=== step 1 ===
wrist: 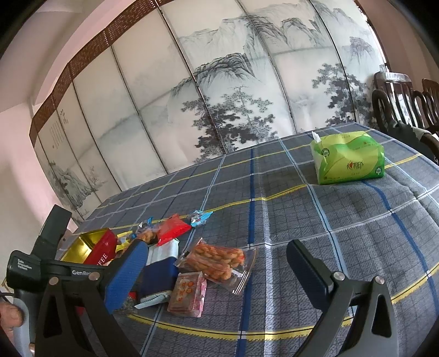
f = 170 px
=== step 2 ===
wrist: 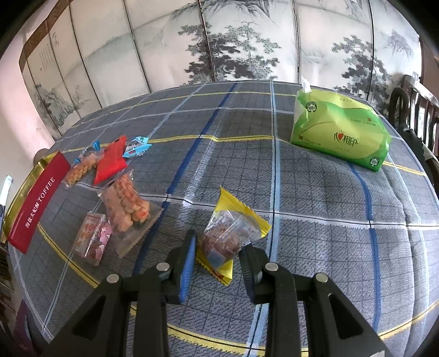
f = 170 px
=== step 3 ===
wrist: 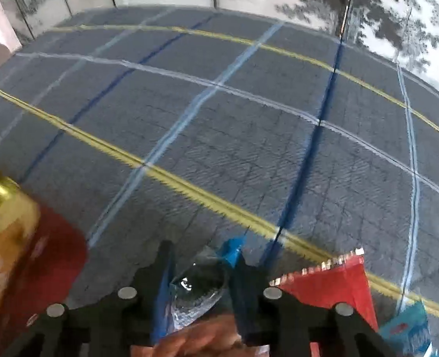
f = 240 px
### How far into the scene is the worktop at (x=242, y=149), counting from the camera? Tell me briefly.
17.5 cm from the camera.

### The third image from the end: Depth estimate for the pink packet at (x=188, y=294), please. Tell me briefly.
About 14.8 cm.

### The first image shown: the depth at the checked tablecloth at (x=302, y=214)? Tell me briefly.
Around 21.4 cm.

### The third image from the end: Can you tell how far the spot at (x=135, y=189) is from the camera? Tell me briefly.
Looks like 72.6 cm.

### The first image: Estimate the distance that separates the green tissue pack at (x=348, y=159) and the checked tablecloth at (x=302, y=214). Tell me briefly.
Just about 12.1 cm.

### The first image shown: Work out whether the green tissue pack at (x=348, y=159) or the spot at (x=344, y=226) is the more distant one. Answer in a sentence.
The green tissue pack at (x=348, y=159) sits farther back.

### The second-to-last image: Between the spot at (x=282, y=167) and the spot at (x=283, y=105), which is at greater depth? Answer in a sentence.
The spot at (x=283, y=105) is deeper.

